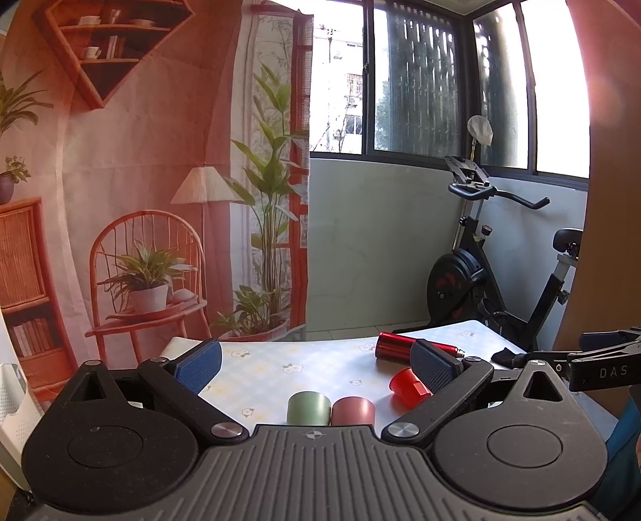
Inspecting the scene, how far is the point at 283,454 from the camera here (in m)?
0.053

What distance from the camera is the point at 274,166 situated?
106.6 cm

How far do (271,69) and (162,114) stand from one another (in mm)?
463

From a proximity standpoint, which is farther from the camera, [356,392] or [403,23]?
[403,23]

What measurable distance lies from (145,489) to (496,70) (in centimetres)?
216.6

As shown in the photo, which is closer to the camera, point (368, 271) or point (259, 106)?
point (259, 106)

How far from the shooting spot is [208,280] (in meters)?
0.992

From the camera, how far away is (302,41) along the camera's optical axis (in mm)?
980

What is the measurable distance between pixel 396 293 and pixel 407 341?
1.146m

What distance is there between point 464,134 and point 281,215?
4.494 ft

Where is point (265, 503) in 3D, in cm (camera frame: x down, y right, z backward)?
(4.0, -0.8, -3.9)

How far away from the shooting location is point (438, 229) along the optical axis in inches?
65.06

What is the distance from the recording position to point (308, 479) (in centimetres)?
4.6

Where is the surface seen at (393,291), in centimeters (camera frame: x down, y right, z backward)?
(11.7, 46.0, -171.1)

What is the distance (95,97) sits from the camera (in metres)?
0.552

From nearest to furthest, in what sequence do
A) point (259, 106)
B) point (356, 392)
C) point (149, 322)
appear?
point (356, 392) < point (149, 322) < point (259, 106)

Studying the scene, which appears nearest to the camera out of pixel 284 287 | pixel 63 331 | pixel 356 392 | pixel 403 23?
pixel 356 392

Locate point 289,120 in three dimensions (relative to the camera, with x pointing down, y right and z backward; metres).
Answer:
(-0.581, -0.097, -1.058)

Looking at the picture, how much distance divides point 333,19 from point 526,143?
1.311 m

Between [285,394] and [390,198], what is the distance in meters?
1.292

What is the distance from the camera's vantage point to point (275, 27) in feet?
2.867

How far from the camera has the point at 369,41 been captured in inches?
53.69

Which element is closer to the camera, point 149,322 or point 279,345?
point 279,345
